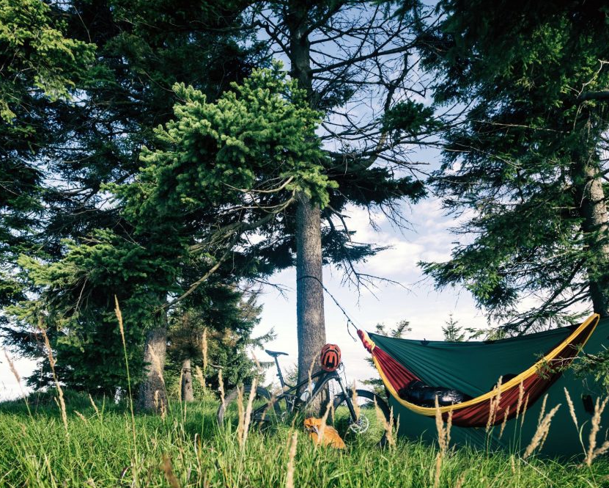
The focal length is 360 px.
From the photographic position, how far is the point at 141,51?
5036 millimetres

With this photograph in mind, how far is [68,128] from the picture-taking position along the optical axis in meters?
6.55

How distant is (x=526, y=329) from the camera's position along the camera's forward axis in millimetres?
4275

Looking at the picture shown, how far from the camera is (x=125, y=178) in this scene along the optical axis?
6.52 metres

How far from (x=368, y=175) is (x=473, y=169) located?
1712mm

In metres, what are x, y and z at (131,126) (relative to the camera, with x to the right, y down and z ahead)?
(-3.01, -2.04, 6.78)

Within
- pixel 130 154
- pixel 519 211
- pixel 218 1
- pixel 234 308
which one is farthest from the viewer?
pixel 234 308

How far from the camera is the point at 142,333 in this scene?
466 centimetres

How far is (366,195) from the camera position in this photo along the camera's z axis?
21.8ft

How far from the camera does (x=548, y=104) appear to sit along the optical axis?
3996 millimetres

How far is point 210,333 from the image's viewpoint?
10.4 metres

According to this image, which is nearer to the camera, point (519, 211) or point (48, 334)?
point (519, 211)

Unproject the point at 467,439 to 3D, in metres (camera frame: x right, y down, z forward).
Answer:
(1.93, 2.30, 4.04)

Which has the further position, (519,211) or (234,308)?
(234,308)

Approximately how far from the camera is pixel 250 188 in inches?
181

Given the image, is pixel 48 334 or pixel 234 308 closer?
pixel 48 334

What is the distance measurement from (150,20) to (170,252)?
3.02 metres

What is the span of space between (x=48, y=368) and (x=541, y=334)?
30.0ft

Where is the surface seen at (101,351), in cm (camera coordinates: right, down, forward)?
(-287, 155, 533)

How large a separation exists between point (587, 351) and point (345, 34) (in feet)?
18.7

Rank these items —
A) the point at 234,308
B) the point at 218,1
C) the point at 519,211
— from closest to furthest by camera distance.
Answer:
the point at 519,211 → the point at 218,1 → the point at 234,308

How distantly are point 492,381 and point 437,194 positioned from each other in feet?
10.8

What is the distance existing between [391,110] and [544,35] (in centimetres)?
218
